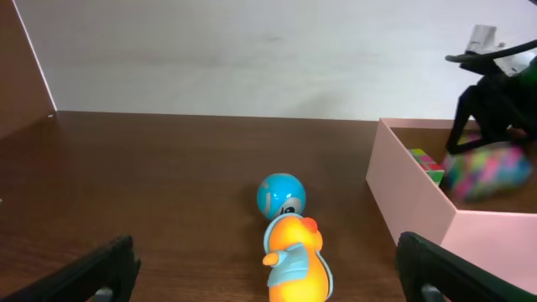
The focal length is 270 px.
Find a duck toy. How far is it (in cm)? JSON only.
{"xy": [300, 280], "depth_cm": 22.2}
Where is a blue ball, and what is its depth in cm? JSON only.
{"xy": [280, 191], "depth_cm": 31.5}
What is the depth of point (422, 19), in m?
0.515
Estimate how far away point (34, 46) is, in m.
0.596
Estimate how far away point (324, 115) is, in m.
0.627
